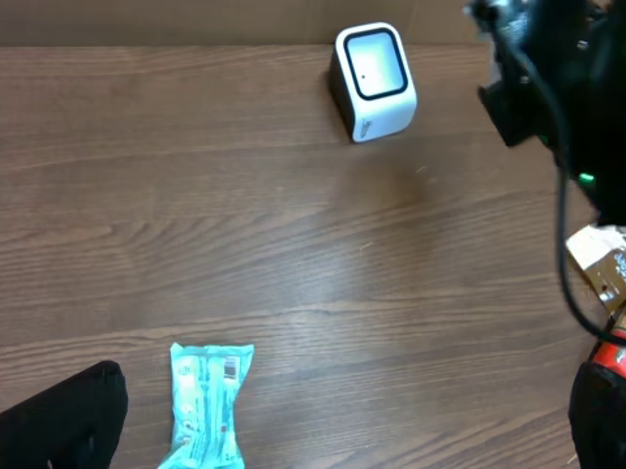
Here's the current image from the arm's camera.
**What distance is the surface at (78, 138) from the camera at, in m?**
0.536

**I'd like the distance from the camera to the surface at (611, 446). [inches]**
2.9

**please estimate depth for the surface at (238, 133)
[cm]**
56.2

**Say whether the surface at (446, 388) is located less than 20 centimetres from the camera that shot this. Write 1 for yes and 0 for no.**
0

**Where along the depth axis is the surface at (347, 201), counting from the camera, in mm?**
550

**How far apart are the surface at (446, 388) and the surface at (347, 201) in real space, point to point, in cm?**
25.9

